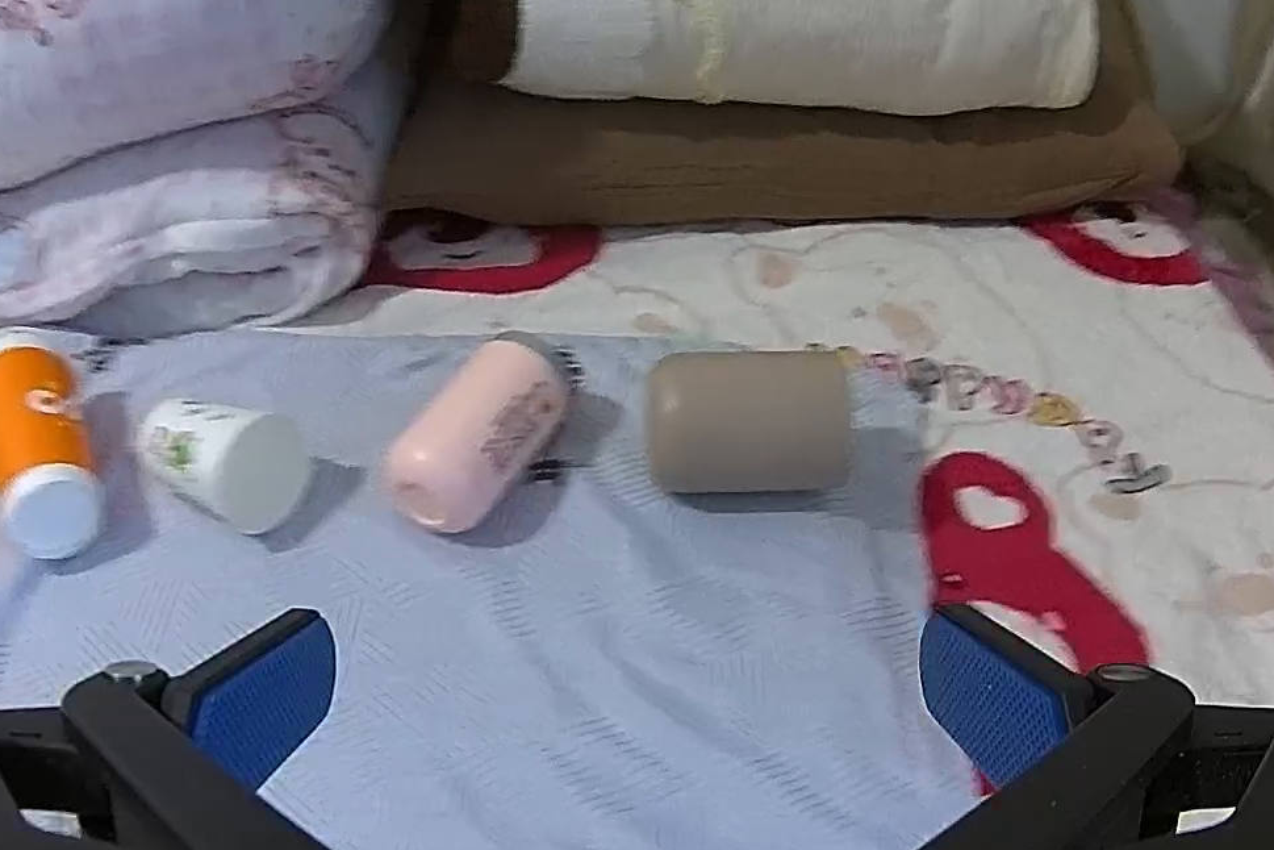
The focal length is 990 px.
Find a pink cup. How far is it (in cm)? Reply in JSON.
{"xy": [480, 453], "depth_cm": 49.7}
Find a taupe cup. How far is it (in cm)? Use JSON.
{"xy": [750, 423], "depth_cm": 50.2}
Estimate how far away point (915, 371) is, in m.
0.651
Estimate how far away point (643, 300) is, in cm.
70.9
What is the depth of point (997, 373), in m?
0.653
